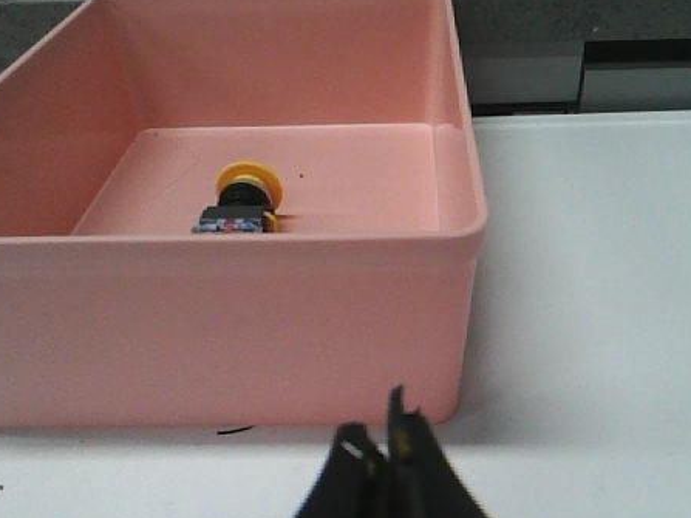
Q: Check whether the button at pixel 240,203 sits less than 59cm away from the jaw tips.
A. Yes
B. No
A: A
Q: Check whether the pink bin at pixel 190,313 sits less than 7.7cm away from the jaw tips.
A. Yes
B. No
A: B
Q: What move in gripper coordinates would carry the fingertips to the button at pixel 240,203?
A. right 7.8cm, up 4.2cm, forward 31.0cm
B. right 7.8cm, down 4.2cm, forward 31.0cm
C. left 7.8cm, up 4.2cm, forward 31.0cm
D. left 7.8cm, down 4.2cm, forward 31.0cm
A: D
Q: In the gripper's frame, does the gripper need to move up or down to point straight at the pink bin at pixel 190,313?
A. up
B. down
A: B
